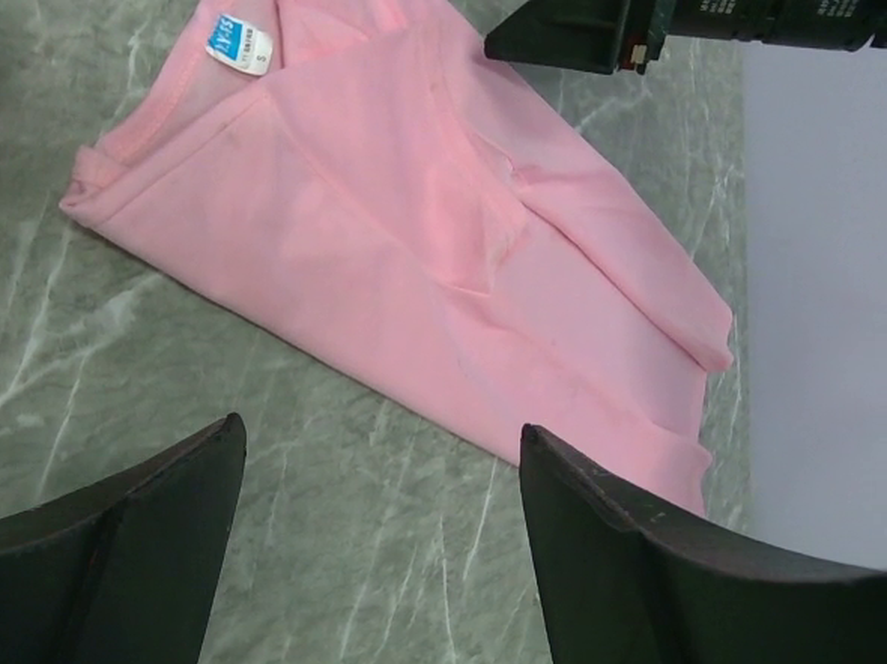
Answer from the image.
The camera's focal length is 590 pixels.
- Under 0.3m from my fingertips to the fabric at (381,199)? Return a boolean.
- true
